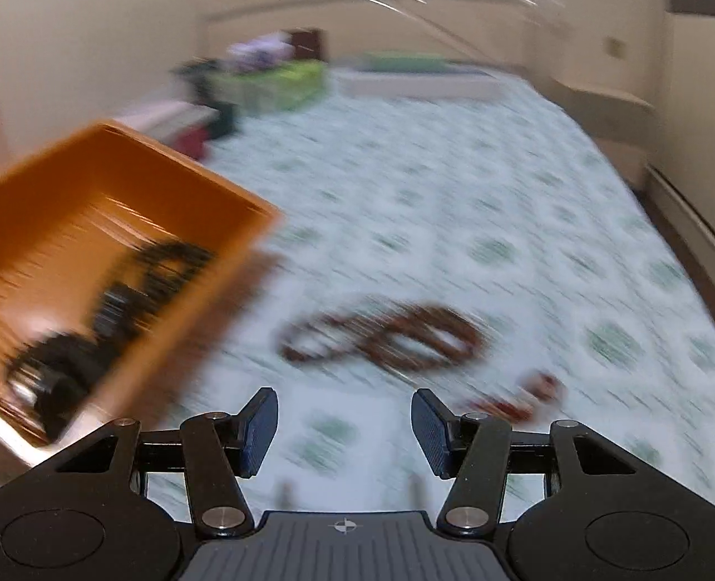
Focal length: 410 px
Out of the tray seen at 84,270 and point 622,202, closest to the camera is the tray seen at 84,270.
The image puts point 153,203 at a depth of thirteen inches.
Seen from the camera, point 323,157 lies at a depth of twenty-three inches.
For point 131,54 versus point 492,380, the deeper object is point 131,54.
